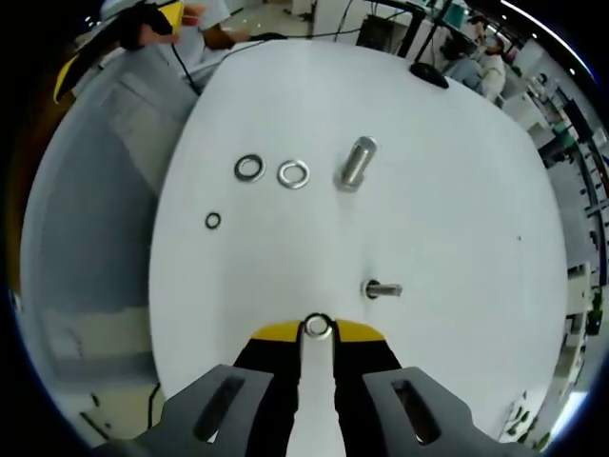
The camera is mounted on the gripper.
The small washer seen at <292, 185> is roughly 3.5 cm across.
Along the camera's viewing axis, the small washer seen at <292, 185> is 20.6 cm out.
